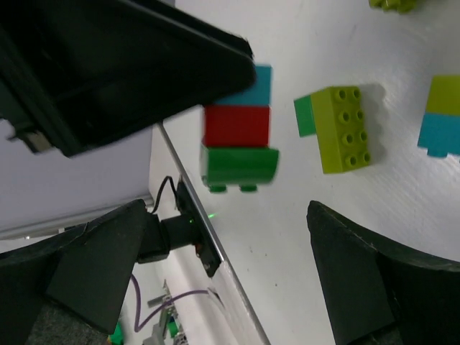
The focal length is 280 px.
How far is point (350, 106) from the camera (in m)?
0.20
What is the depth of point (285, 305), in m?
0.35
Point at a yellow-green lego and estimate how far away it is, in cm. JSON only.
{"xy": [338, 111], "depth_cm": 20.1}
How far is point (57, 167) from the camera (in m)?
0.68
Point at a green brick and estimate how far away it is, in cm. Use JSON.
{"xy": [246, 168], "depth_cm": 13.0}
